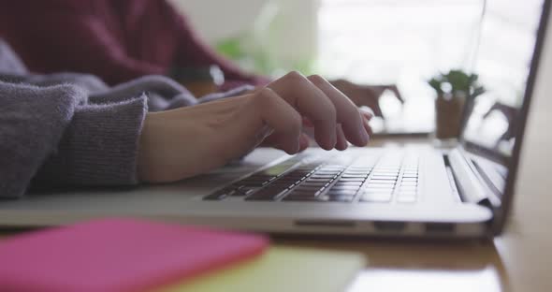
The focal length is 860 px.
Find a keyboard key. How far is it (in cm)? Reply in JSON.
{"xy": [268, 193], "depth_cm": 40.9}
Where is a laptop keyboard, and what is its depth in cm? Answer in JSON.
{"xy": [331, 180], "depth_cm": 44.9}
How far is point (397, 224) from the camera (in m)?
0.358
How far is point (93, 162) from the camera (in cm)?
44.1
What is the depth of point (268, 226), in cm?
36.6
